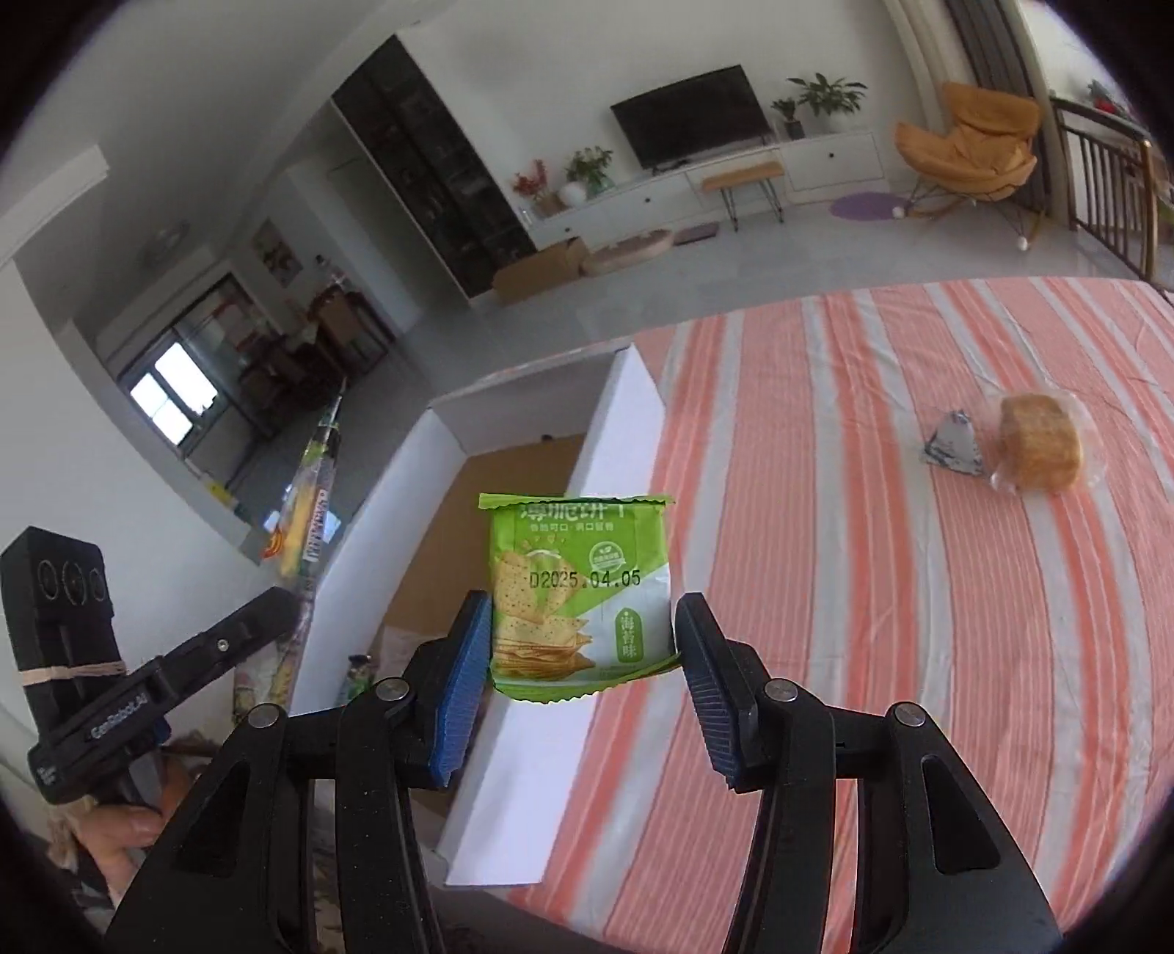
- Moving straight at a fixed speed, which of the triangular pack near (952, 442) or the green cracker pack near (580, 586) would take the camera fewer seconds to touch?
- The green cracker pack.
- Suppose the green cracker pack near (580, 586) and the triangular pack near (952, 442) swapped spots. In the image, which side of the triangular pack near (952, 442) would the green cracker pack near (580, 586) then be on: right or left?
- Right.
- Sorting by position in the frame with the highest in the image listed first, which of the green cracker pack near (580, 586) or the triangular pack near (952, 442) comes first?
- The triangular pack.
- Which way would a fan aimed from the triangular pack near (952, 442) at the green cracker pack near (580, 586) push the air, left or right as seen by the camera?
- Left.
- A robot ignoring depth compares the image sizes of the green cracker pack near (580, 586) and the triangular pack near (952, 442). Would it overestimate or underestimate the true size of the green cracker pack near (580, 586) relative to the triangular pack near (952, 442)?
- Overestimate.
